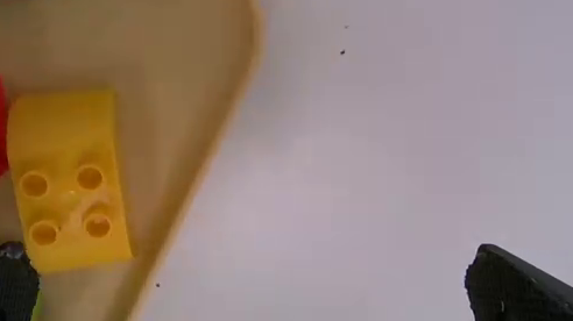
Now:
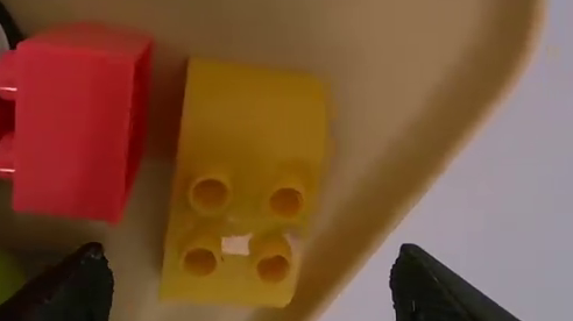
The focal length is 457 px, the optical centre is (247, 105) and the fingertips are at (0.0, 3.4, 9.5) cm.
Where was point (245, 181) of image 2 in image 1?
[57, 171]
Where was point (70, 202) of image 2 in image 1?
out of view
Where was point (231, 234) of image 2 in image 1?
[59, 209]
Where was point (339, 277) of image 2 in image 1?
[172, 225]
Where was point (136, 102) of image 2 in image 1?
out of view
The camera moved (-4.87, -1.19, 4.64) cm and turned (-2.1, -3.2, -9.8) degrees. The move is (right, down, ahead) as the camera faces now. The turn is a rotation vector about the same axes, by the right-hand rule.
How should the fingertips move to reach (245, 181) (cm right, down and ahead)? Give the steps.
Same point in image 1: (57, 171)
Lens distortion: small
Corrected for the turn = (57, 171) rotated by (2.1, 3.2, 9.8) degrees = (80, 123)
Shift in x = 80 - 245 = -165 px
Pixels from centre = 80 - 247 = -167 px
Depth = (focal length · move right - pixels from centre · move ahead) / shift = (457 · (-4.87) - (-167) · 4.64) / (-165) = (-2225.59 - (-774.88)) / (-165) = -1450.71 / (-165) = 8.8 cm
Right of the camera = (x - centre x) · depth / focal length = (245 - 247) · 8.8 / 457 = 0.0 cm
Down from the camera = (y - centre y) · depth / focal length = (181 - 105) · 8.8 / 457 = 1.5 cm
From the fingertips = (right, down, depth) - fingertips = (0.0, 1.5, 8.8) - (0.0, 3.4, 9.5) = (0.0, -1.9, -0.7) cm
Between the fingers? no
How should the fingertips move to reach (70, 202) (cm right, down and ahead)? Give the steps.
Same point in image 1: out of view, so can't triangulate
Estimated depth ≈ 8.3 cm
Right of the camera = (x - centre x) · depth / focal length = (70 - 247) · 8.3 / 457 = -3.2 cm
Down from the camera = (y - centre y) · depth / focal length = (202 - 105) · 8.3 / 457 = 1.8 cm
From the fingertips = (right, down, depth) - fingertips = (-3.2, 1.8, 8.3) - (0.0, 3.4, 9.5) = (-3.2, -1.6, -1.2) cm
Between the fingers? no
